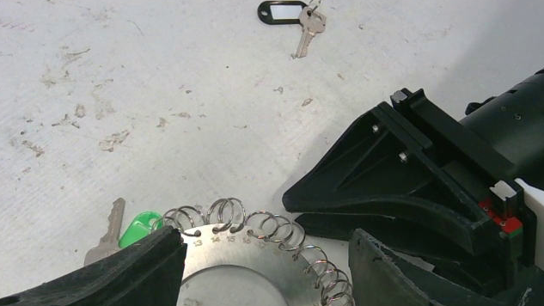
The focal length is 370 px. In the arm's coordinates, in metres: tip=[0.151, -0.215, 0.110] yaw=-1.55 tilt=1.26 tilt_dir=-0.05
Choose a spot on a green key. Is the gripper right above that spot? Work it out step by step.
Green key: pixel (148, 219)
Going straight down, the gripper lands at: (234, 272)
Offset right in the picture ≈ -0.057 m
Offset up in the picture ≈ 0.032 m
Picture right, in the arm's axes = (cos(yaw), sin(yaw)) = (cos(-1.55), sin(-1.55)) = (0.021, -1.000)
Picture up, in the arm's axes = (-sin(yaw), cos(yaw)) = (1.000, 0.021)
Move = offset right × picture right + offset up × picture up = -0.057 × (0.021, -1.000) + 0.032 × (1.000, 0.021) = (0.031, 0.058) m
Goal = tip + move = (0.151, -0.215) + (0.031, 0.058) = (0.182, -0.157) m
Length of the move = √(0.031² + 0.058²) = 0.066 m
Lined up (within 0.02 m)? 0.066 ≥ 0.02, so no
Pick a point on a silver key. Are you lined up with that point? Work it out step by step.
Silver key: pixel (312, 20)
Going straight down, the gripper lands at: (234, 272)
Offset right in the picture ≈ 0.058 m
Offset up in the picture ≈ 0.221 m
Picture right, in the arm's axes = (cos(yaw), sin(yaw)) = (cos(-1.55), sin(-1.55)) = (0.021, -1.000)
Picture up, in the arm's axes = (-sin(yaw), cos(yaw)) = (1.000, 0.021)
Move = offset right × picture right + offset up × picture up = 0.058 × (0.021, -1.000) + 0.221 × (1.000, 0.021) = (0.222, -0.053) m
Goal = tip + move = (0.151, -0.215) + (0.222, -0.053) = (0.373, -0.268) m
Length of the move = √(0.222² + (-0.053)²) = 0.228 m
Lined up (within 0.02 m)? 0.228 ≥ 0.02, so no
